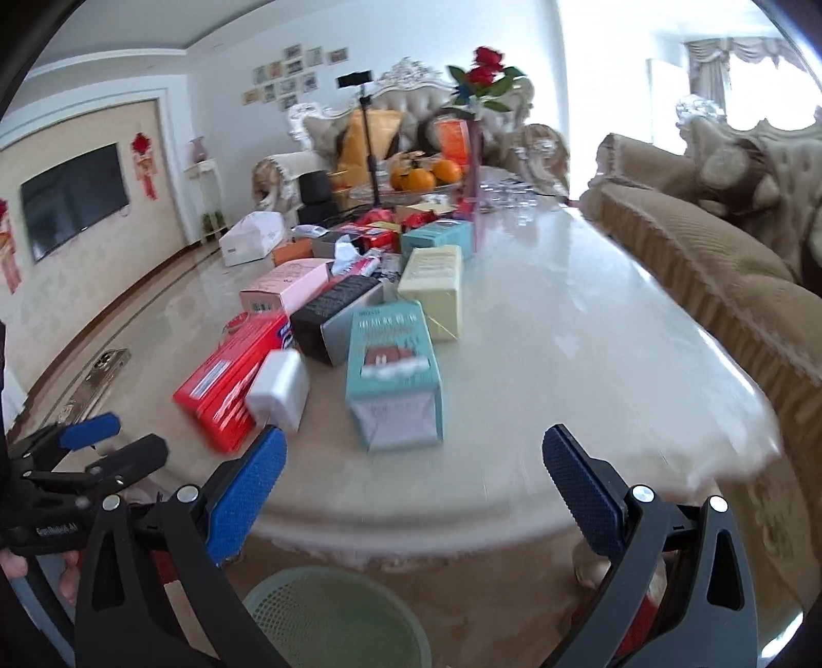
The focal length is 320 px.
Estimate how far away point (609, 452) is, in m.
0.15
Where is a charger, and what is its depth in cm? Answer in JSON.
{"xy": [280, 383], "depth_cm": 17.0}
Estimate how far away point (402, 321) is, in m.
0.19
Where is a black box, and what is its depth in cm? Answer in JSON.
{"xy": [334, 309], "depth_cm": 22.6}
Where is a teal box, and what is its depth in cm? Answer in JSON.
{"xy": [393, 373], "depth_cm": 15.1}
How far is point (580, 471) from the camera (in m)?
0.08
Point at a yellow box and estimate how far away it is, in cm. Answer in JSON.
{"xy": [432, 288], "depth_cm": 22.4}
